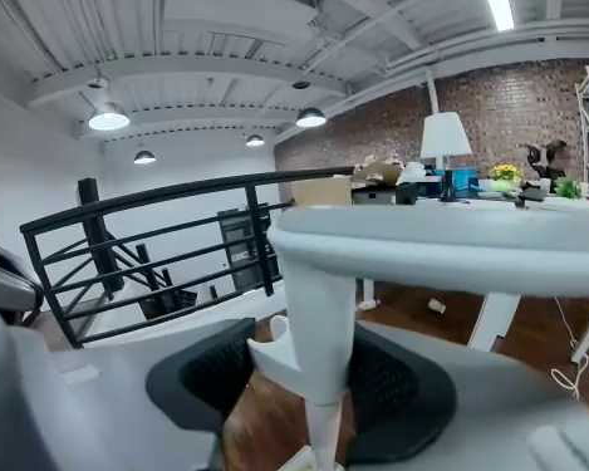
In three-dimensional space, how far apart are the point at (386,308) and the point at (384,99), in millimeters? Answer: Estimated: 3672 mm.
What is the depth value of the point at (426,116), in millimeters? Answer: I'd say 2395 mm.
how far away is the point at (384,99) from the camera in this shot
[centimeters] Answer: Roughly 289.0 cm from the viewpoint.
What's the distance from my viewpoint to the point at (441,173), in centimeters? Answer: 97.7 cm, roughly.
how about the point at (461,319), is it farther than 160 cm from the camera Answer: Nope
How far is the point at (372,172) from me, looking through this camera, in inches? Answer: Around 27.2 in.
